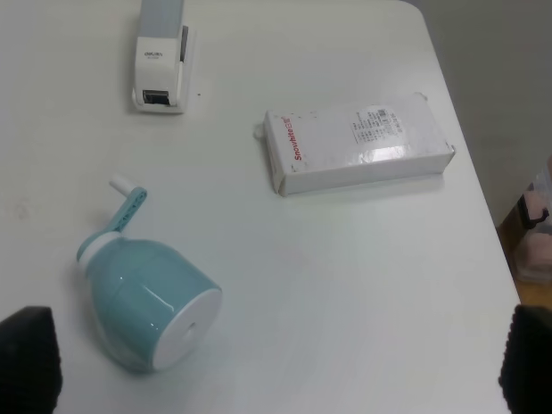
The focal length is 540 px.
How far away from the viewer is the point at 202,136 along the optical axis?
0.50 m

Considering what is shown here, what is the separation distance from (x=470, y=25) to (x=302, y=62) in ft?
0.94

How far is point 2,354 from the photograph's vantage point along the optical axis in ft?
0.31

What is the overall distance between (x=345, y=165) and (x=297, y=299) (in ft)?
0.40

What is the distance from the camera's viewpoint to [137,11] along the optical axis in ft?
1.98

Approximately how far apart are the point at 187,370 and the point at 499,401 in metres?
0.21

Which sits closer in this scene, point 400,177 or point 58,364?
point 58,364

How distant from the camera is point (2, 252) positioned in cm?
41.8

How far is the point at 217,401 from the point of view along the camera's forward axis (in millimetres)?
362

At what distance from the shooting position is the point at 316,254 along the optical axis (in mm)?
437

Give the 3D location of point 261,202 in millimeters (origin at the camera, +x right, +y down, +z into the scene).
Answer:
(-12, -4, 465)

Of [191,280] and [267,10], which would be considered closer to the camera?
[191,280]

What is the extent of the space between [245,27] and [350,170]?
0.779ft

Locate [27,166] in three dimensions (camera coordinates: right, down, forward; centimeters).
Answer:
(-21.2, -3.5, 46.8)

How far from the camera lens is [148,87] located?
0.48m

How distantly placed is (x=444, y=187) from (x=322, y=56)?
199 mm

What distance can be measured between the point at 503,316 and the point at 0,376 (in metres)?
0.39

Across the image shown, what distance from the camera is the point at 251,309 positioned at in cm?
40.4

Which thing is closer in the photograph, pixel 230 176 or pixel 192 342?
pixel 192 342

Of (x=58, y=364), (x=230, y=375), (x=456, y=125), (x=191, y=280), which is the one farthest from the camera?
(x=456, y=125)

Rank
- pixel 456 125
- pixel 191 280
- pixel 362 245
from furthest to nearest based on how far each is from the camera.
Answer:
pixel 456 125 > pixel 362 245 > pixel 191 280

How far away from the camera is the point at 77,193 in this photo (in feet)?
1.50

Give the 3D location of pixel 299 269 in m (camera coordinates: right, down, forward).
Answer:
(0.018, 0.049, 0.428)
